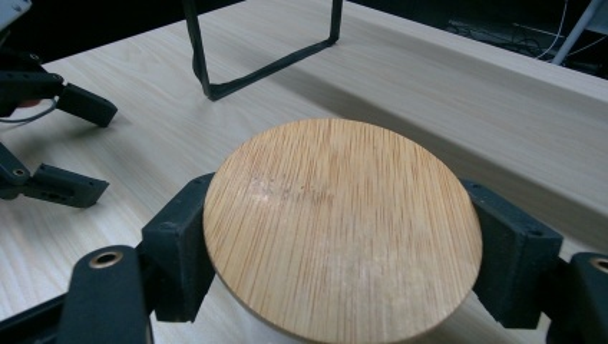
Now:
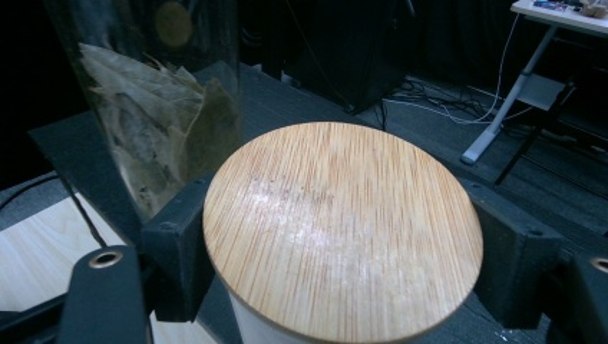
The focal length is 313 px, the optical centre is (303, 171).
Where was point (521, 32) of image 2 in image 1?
out of view
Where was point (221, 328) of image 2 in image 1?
out of view
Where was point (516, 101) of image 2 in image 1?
[585, 32]
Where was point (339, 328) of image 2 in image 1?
moved
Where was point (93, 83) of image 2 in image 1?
out of view
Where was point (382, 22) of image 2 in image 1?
out of view
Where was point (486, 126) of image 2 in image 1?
hidden
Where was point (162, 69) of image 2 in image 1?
out of view
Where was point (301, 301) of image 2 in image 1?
moved
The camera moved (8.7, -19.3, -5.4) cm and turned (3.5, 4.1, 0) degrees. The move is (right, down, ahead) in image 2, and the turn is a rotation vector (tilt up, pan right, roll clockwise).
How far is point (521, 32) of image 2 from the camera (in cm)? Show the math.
Match in image 1: out of view, so can't triangulate
Depth by eye ~ 160.7 cm
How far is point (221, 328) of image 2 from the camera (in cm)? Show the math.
Match in image 1: out of view, so can't triangulate
Depth by eye ~ 13.9 cm
